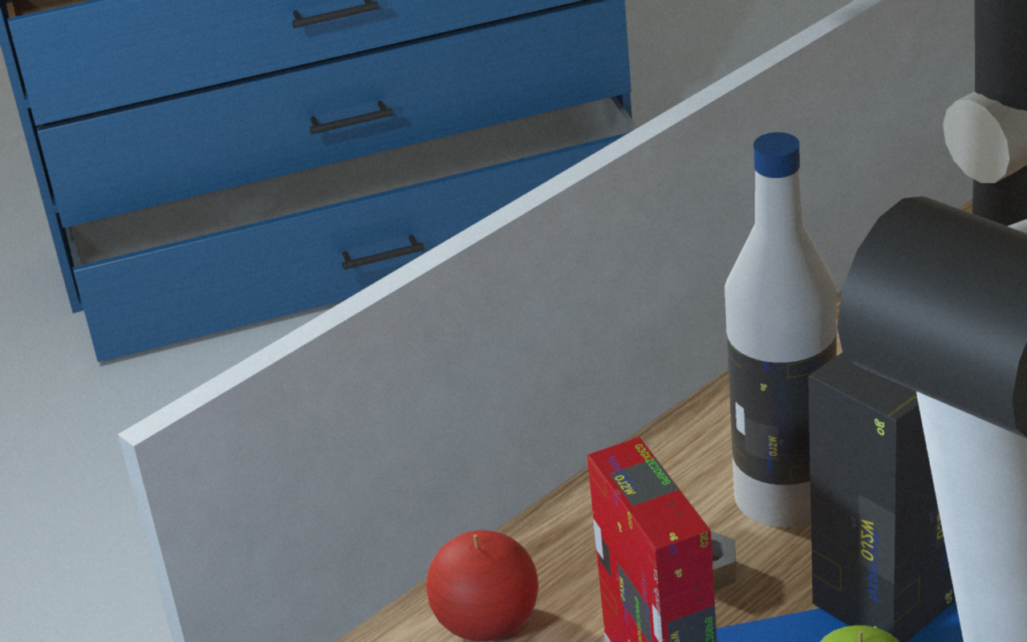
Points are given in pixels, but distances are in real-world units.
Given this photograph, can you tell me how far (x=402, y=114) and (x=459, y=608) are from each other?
1605 mm

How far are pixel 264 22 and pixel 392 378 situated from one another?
124.8cm

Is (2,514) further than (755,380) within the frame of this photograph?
Yes

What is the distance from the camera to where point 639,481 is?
1317mm

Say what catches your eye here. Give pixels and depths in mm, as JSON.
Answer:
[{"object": "bottle", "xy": [776, 342], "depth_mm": 1431}]

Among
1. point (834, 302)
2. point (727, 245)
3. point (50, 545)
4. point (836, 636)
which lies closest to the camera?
point (836, 636)

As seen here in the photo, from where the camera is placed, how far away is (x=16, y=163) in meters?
3.411

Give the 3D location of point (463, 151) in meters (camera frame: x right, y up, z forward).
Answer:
(-0.074, 0.250, 3.114)

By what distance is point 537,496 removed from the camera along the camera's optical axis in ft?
6.050

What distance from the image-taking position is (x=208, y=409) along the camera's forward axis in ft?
5.019

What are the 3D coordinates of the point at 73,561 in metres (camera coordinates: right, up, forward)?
(-0.543, -0.297, 2.610)

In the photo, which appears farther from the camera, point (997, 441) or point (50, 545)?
point (50, 545)

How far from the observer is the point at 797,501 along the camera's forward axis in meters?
1.514

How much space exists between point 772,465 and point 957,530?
551mm

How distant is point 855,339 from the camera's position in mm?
873

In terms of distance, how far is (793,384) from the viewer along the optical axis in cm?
145.2

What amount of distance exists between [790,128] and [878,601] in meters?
0.609

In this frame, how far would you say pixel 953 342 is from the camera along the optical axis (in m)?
0.837
